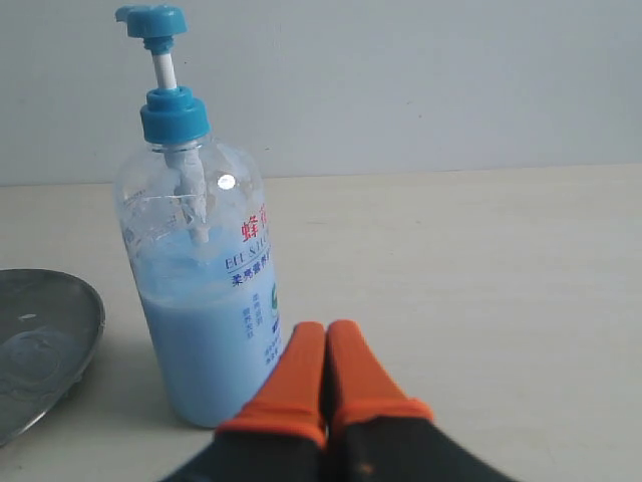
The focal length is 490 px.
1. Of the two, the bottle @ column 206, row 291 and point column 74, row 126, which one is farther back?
point column 74, row 126
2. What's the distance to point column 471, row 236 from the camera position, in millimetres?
540 mm
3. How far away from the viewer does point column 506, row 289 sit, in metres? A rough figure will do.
0.46 m
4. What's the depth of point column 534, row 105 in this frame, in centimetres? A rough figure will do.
64 cm
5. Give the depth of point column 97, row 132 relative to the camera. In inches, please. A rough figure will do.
27 in
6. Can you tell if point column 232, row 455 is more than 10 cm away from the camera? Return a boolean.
false
